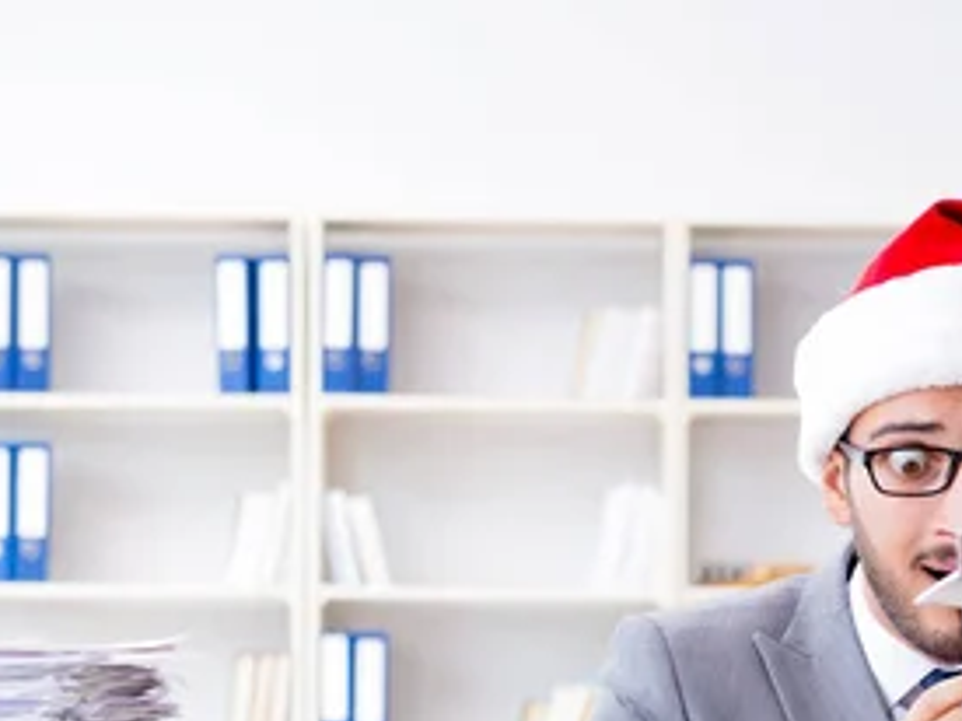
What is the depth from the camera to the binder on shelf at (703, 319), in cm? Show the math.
Edges: (704, 258), (705, 397)
Physical span parallel to the image plane ~ 27.3 cm
Span in pixels = sqrt((705 - 704)**2 + (397 - 258)**2) = 139 px
Focal length ~ 2610 px
Depth = focal length * physical span / span in pixels = 2610 * 27.3 / 139 = 512.6 cm
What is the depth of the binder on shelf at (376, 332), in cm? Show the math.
Edges: (374, 256), (373, 392)
Physical span parallel to the image plane ~ 26.4 cm
Span in pixels = sqrt((374 - 373)**2 + (392 - 256)**2) = 136 px
Depth = focal length * physical span / span in pixels = 2610 * 26.4 / 136 = 506.6 cm
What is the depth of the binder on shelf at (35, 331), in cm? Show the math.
Edges: (32, 254), (32, 392)
Physical span parallel to the image plane ~ 26.8 cm
Span in pixels = 392 - 254 = 138 px
Depth = focal length * physical span / span in pixels = 2610 * 26.8 / 138 = 506.9 cm
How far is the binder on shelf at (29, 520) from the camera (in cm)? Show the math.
Edges: (32, 442), (32, 581)
Physical span parallel to the image plane ~ 26.9 cm
Span in pixels = 581 - 442 = 139 px
Depth = focal length * physical span / span in pixels = 2610 * 26.9 / 139 = 505.1 cm
